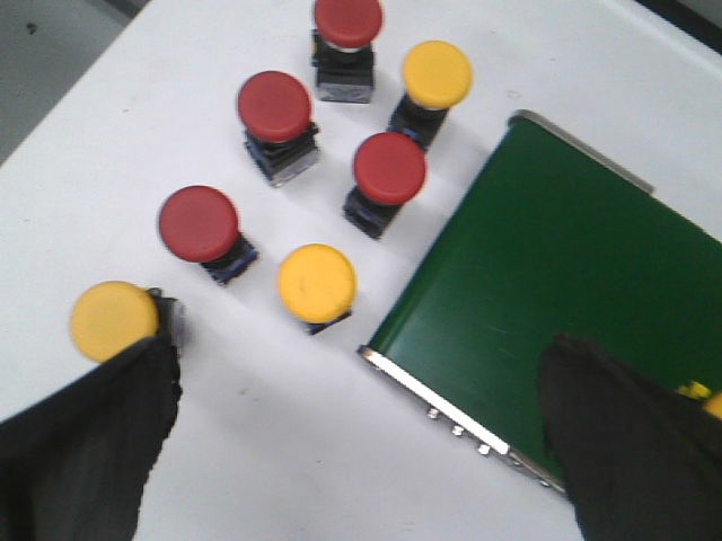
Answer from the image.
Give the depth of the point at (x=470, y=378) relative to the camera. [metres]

~0.263 m

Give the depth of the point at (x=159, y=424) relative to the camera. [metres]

~0.098 m

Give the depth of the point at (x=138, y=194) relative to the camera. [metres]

~0.342 m

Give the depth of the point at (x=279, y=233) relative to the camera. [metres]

~0.343 m

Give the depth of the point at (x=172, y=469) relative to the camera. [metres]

~0.309 m

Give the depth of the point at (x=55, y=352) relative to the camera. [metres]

~0.319 m

